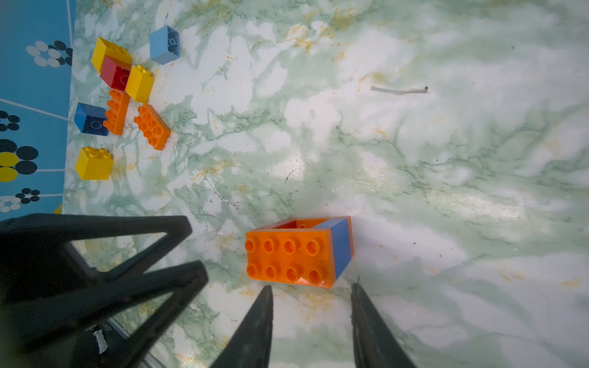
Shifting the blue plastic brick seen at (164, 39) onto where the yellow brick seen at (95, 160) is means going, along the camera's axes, 147 millimeters to the left, 134 millimeters down and 60 millimeters forward.
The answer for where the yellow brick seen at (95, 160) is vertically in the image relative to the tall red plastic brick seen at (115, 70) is down.
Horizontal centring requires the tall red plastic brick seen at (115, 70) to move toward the right.
